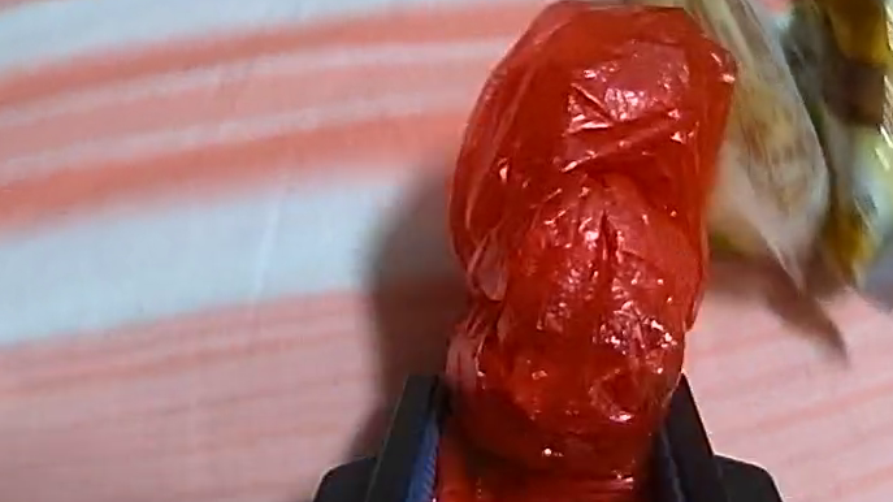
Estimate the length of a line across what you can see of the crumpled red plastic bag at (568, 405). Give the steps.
Actual span ≈ 2.7 cm
Endpoints: (446, 388), (661, 419)
Span in pixels = √((661 - 446)² + (419 - 388)²) = 217 px
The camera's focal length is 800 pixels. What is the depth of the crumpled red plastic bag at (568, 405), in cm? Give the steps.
Distance = focal length × actual span / span in pixels = 800 × 2.7 / 217 = 10.0 cm
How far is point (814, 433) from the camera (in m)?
0.14
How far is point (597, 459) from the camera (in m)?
0.10
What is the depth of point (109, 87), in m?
0.17
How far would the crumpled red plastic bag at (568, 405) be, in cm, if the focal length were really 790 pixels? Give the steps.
Distance = focal length × actual span / span in pixels = 790 × 2.7 / 217 = 9.8 cm
